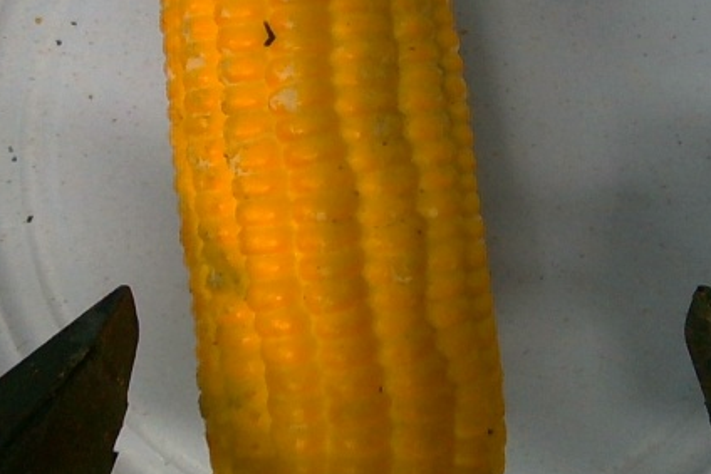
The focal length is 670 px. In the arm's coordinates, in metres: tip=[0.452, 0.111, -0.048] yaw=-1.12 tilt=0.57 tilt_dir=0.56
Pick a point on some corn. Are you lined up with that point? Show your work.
Corn: pixel (352, 401)
Where the gripper would land: (396, 303)
Error right in the picture ≈ -0.006 m
Error up in the picture ≈ -0.012 m
Picture right, in the arm's axes = (cos(yaw), sin(yaw)) = (cos(-1.12), sin(-1.12)) = (0.436, -0.900)
Picture up, in the arm's axes = (-sin(yaw), cos(yaw)) = (0.900, 0.436)
Move = error right × picture right + error up × picture up = -0.006 × (0.436, -0.900) + (-0.012) × (0.900, 0.436) = (-0.013, 0.000) m
Goal = tip + move = (0.452, 0.111) + (-0.013, 0.000) = (0.439, 0.111) m
Length of the move = √((-0.013)² + 0.000²) = 0.013 m
Lined up (within 0.02 m)? 0.013 < 0.02, so yes
